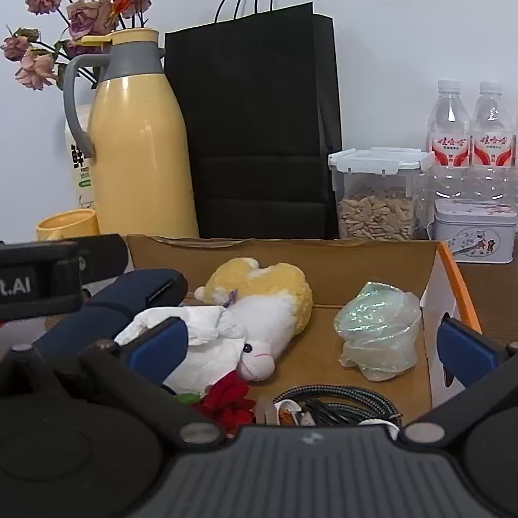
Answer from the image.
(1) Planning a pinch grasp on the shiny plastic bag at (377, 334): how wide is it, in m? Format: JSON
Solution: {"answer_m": 0.059}
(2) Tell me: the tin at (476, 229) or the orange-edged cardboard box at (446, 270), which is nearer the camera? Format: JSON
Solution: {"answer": "orange-edged cardboard box"}
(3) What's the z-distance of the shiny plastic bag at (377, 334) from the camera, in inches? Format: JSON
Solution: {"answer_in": 9.6}
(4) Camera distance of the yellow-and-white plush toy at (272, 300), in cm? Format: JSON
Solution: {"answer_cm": 28.1}
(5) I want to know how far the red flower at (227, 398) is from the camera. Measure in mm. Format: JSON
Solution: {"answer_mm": 173}
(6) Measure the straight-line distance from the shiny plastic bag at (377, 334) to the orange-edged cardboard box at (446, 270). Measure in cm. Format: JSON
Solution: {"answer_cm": 8.0}
